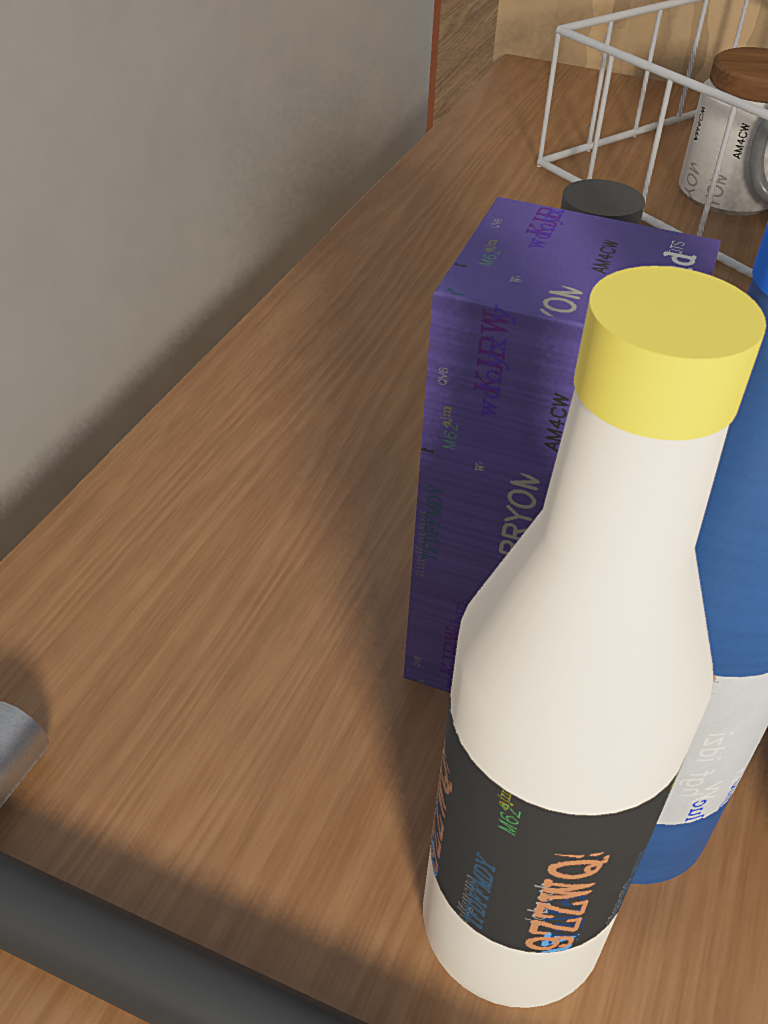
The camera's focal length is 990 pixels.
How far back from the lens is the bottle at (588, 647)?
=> about 20.3 cm
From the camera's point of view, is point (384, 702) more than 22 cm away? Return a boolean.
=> true
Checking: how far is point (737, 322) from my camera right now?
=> about 16.9 cm
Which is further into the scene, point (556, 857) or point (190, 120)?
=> point (190, 120)
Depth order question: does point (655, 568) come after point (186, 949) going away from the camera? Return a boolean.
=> false
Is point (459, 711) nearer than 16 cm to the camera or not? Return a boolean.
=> false
